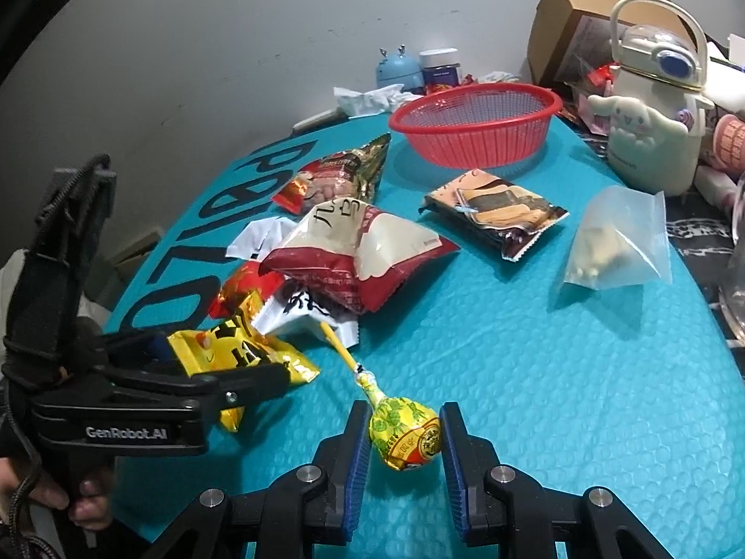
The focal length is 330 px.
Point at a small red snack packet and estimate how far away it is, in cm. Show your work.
Location: (349, 250)
Opposite edges: (337, 302), (382, 210)
Size in the image = √((382 - 337)² + (302 - 210)²) = 102 px
Real size ≈ 5.9 cm
Depth = focal length · real size / size in the image = 330 · 5.9 / 102 = 19.1 cm
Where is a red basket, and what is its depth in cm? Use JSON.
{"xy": [475, 125], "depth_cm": 22.2}
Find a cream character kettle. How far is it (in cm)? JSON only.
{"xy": [640, 118], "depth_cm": 16.9}
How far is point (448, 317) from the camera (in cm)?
19.0
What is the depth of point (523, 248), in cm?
18.5
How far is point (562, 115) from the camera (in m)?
0.35
